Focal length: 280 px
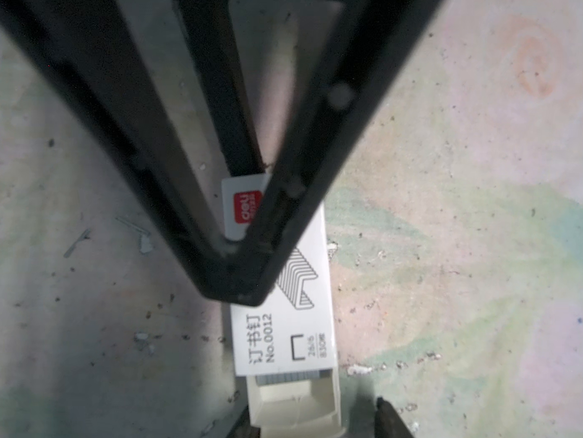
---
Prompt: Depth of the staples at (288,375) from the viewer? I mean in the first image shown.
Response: 0.078 meters.

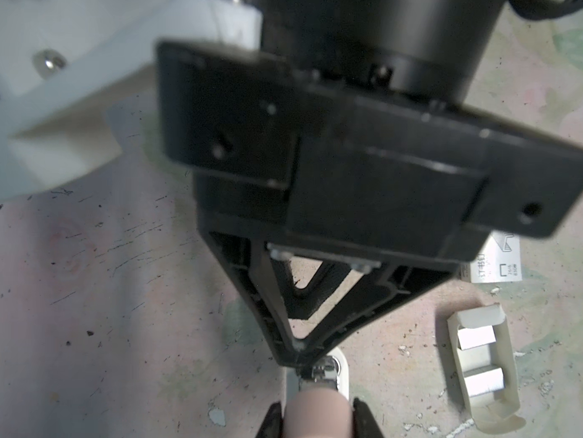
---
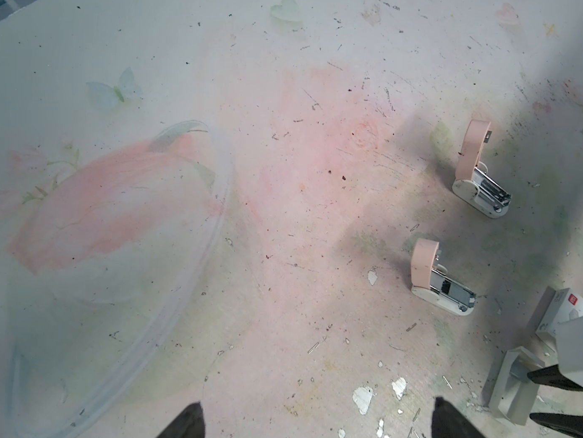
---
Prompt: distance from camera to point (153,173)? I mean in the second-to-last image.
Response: 0.196 meters.

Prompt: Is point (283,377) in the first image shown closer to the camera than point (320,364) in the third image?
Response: Yes.

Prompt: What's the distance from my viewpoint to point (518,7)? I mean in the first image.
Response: 0.105 meters.

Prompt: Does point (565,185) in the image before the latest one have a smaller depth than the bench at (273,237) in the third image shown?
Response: Yes.

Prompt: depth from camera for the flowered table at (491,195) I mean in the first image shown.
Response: 0.098 meters.

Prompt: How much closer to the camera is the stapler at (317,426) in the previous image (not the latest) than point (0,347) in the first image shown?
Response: 0.030 meters.

